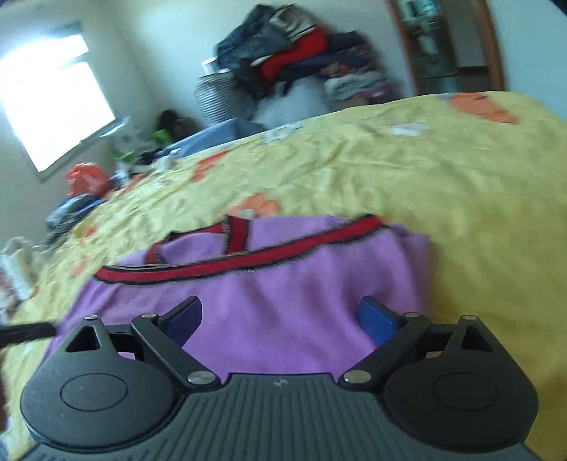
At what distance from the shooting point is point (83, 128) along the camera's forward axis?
1.937 metres

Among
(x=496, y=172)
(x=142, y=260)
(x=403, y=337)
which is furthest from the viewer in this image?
(x=142, y=260)

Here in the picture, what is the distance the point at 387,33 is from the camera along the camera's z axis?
1537mm

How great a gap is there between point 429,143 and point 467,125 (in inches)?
3.34

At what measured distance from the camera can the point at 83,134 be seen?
1.939 metres

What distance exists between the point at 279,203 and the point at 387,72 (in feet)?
7.115

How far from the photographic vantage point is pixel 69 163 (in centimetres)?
183.7

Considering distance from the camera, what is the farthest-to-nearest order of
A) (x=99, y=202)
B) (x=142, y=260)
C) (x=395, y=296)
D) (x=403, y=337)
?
1. (x=99, y=202)
2. (x=142, y=260)
3. (x=395, y=296)
4. (x=403, y=337)

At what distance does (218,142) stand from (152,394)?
0.992m

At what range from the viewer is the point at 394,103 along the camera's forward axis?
453mm

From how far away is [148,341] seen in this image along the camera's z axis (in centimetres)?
7.0

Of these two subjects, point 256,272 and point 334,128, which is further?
point 334,128

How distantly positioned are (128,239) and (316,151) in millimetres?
391

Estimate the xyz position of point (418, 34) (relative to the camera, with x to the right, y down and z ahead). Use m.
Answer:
(1.907, -2.841, 2.486)

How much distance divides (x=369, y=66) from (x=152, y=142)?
2.147m

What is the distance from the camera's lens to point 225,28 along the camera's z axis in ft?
6.135

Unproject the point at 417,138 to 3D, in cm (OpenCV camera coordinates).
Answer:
(18.9, -14.0, 31.4)

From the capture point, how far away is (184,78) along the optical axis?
2372 mm

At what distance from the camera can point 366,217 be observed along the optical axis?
0.214m

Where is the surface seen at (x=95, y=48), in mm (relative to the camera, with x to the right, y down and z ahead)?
(-2096, -2147, 1840)

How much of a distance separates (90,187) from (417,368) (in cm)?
179.9

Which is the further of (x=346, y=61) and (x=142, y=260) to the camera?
(x=346, y=61)

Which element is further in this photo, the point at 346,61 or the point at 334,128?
the point at 346,61
